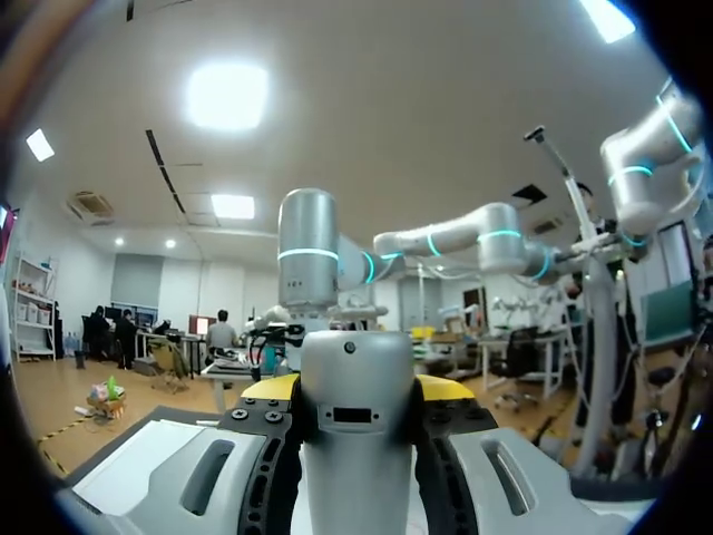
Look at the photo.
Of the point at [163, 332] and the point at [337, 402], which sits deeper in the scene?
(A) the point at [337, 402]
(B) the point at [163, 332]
B
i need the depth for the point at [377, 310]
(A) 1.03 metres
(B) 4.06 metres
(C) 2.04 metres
C
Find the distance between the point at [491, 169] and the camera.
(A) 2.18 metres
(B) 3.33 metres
A
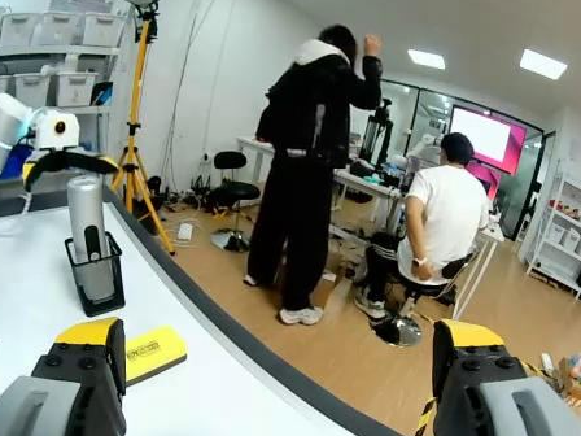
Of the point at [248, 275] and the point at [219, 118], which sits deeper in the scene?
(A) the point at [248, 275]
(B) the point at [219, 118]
B
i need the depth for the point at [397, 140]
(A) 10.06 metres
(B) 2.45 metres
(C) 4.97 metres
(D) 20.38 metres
C
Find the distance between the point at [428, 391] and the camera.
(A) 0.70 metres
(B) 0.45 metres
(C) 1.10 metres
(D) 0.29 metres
C
